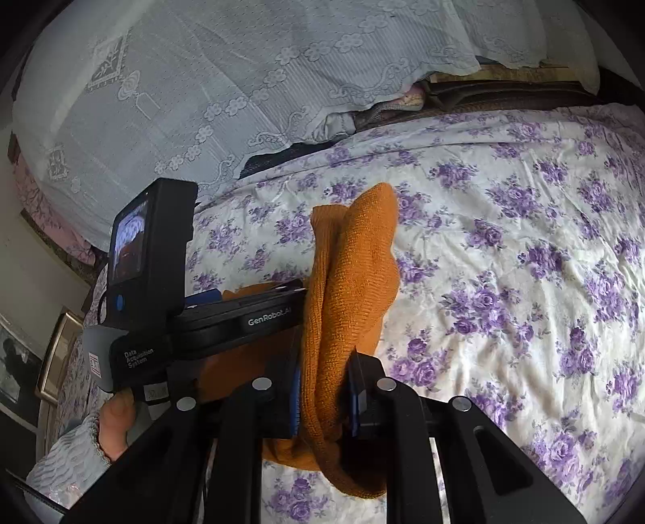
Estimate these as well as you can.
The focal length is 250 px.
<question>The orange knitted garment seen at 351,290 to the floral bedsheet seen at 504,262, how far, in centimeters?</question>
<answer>19.3 cm</answer>
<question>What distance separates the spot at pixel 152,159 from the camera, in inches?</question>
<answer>19.8 in</answer>
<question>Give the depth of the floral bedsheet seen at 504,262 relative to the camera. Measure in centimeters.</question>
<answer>20.3 cm</answer>
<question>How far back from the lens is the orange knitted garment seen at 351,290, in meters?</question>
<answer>0.112 m</answer>
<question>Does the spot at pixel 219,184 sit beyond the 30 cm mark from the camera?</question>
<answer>yes</answer>
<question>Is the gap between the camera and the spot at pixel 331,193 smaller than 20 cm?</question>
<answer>no</answer>
